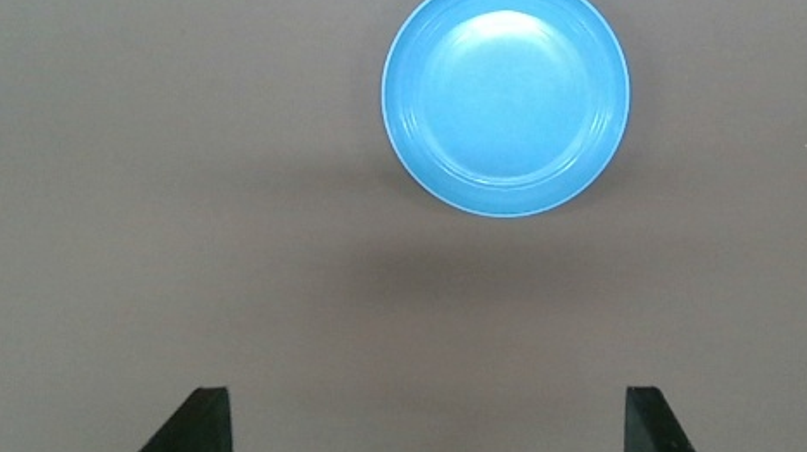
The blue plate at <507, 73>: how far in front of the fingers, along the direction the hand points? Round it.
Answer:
39 centimeters
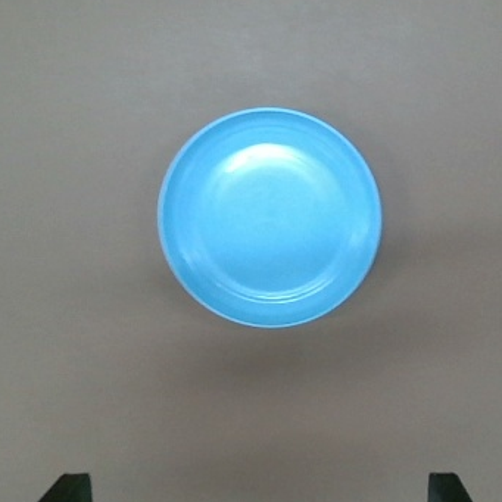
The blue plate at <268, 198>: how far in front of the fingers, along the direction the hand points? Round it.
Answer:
37 centimeters
